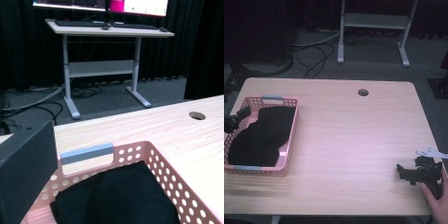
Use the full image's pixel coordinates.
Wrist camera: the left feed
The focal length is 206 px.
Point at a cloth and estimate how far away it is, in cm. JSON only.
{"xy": [118, 200], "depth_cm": 26.8}
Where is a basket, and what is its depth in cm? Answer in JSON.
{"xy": [163, 172], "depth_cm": 31.5}
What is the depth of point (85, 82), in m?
2.457
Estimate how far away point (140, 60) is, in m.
2.583
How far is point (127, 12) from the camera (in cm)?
195.7
